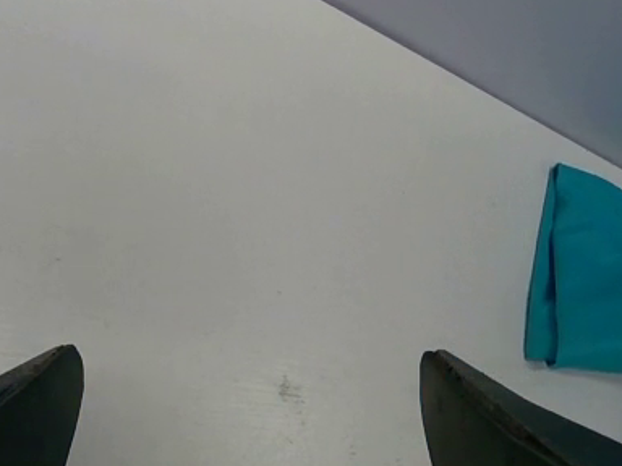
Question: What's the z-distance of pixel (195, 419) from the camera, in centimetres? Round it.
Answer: 32

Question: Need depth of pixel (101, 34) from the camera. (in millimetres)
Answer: 331

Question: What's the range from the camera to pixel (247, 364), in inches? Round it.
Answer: 13

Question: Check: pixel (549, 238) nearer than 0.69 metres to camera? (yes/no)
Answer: Yes

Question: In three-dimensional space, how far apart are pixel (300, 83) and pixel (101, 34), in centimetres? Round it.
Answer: 13

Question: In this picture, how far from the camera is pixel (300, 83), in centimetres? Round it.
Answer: 41

